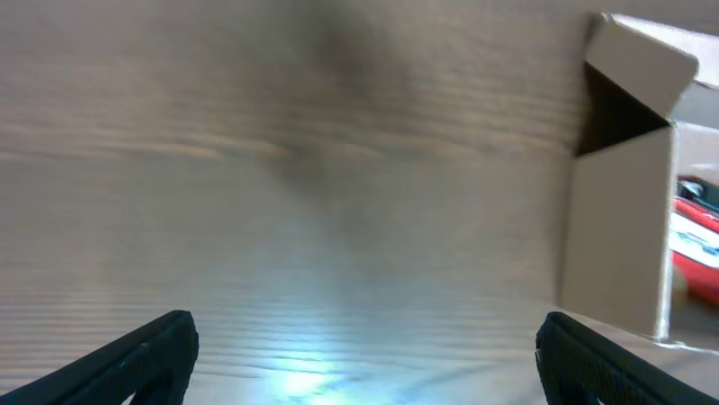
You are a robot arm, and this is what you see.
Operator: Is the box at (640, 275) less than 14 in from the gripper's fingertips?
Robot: yes
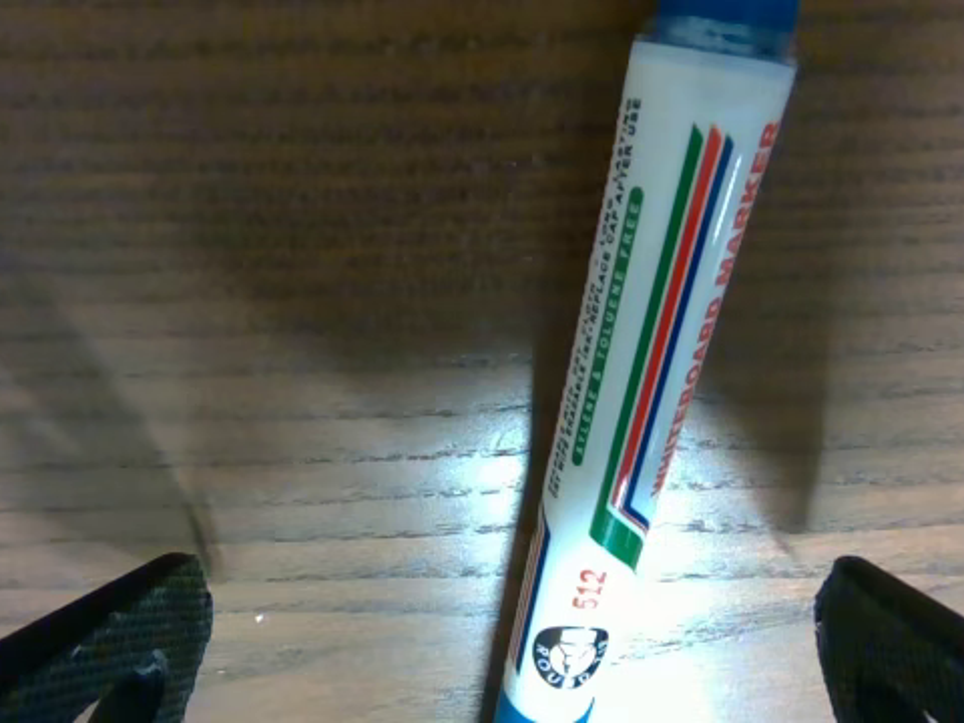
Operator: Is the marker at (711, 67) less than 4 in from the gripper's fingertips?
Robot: yes
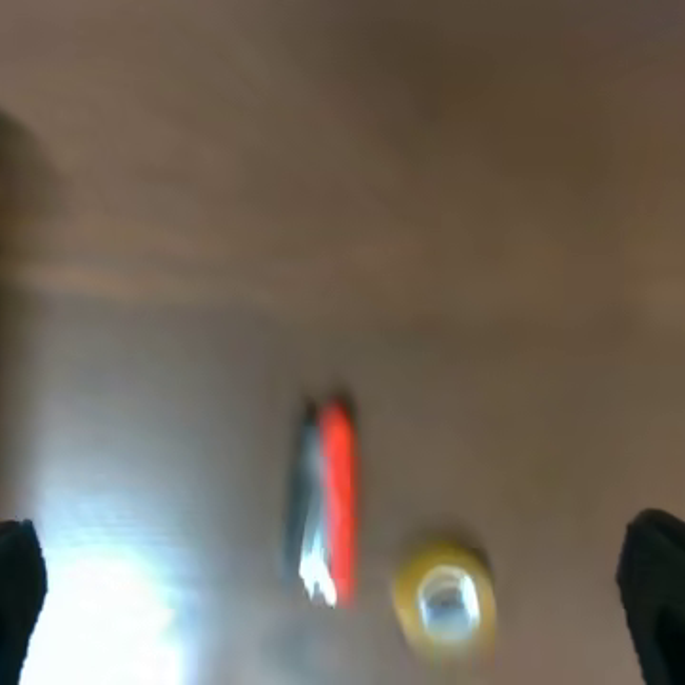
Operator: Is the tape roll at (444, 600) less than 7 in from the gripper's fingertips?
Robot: no
